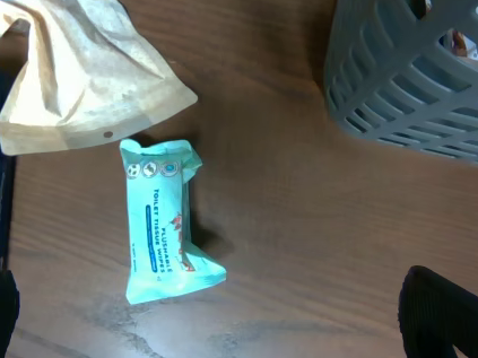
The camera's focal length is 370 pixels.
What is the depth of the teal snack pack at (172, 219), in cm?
27.9
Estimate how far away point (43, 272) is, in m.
0.312
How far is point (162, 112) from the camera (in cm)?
30.9
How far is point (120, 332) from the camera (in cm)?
30.1
